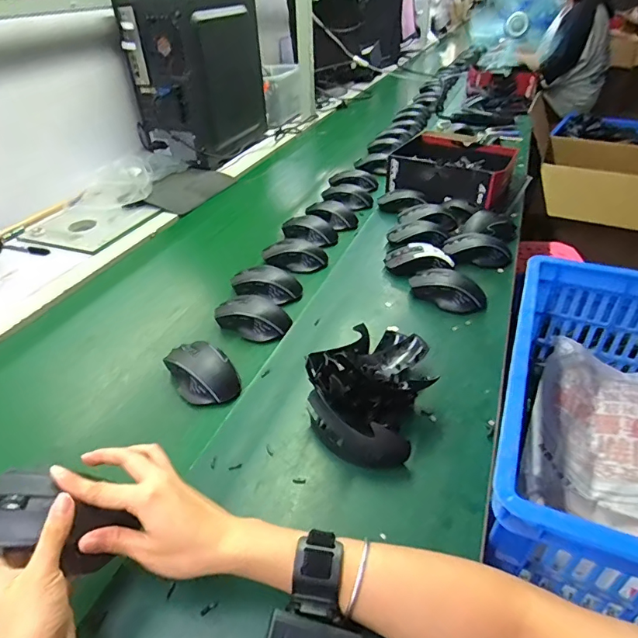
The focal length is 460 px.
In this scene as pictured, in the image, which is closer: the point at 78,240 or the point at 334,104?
the point at 78,240

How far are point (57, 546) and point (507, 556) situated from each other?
0.391 metres

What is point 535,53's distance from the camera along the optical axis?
7.654ft

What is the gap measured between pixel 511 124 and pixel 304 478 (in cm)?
139.5

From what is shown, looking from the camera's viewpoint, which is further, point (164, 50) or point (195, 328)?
point (164, 50)

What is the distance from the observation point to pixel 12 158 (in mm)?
914

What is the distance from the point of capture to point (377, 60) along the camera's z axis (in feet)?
6.834

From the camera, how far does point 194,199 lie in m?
1.094

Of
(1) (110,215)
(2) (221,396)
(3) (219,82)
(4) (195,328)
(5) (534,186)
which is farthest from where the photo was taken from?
(5) (534,186)

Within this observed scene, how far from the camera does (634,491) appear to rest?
0.600 meters

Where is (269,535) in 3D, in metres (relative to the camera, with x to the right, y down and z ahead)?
(-0.040, 0.175, 0.371)

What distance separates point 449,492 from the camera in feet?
1.533

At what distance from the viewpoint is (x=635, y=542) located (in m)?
0.363

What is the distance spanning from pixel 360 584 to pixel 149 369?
1.305ft

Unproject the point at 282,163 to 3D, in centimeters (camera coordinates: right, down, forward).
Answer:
(-11.7, -50.6, 149.0)

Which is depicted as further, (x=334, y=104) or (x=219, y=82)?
(x=334, y=104)

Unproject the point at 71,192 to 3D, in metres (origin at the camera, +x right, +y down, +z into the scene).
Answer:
(-0.563, -0.289, 1.045)

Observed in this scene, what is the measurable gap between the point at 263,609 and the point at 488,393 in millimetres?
351

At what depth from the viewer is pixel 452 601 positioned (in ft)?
1.065

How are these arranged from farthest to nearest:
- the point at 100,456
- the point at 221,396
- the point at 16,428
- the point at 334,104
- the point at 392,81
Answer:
the point at 392,81 > the point at 334,104 > the point at 16,428 > the point at 221,396 > the point at 100,456

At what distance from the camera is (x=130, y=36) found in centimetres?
105.9

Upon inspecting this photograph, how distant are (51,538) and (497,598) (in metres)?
0.322

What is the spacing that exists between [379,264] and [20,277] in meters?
0.639
